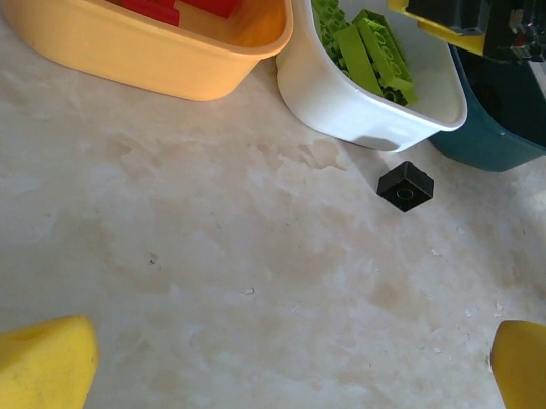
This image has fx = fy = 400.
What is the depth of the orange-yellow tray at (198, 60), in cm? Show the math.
Physical size ≈ 15.4 cm
Edges: (10, 24), (292, 24)
Size in pixels = 292 - 10 = 282 px
Distance from the camera = focal length × physical size / size in pixels = 400 × 15.4 / 282 = 21.8 cm
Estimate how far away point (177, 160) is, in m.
0.24
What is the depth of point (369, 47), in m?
0.33
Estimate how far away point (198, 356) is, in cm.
19.8
